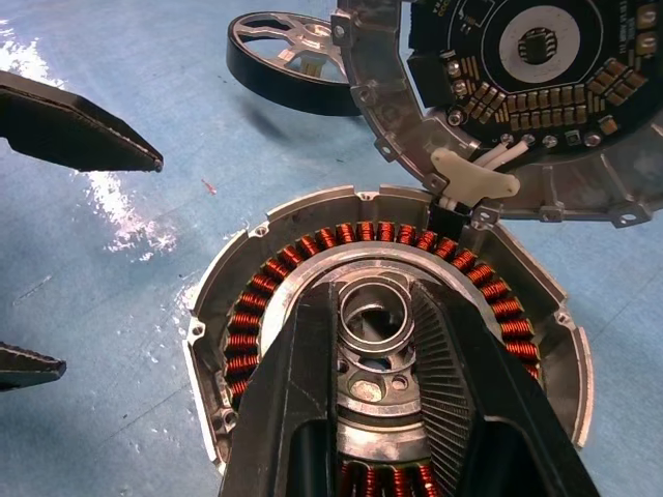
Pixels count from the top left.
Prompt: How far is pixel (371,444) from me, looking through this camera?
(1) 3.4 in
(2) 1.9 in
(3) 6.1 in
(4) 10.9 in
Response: (1)

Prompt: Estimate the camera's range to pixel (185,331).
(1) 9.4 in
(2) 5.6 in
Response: (2)

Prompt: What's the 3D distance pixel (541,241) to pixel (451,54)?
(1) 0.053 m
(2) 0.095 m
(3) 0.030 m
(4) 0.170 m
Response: (2)

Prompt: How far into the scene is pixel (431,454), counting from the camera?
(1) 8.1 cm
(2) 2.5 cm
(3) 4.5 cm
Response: (1)

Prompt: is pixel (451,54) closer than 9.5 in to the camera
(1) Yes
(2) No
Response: (1)

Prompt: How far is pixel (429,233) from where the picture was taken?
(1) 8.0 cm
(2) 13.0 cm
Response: (2)

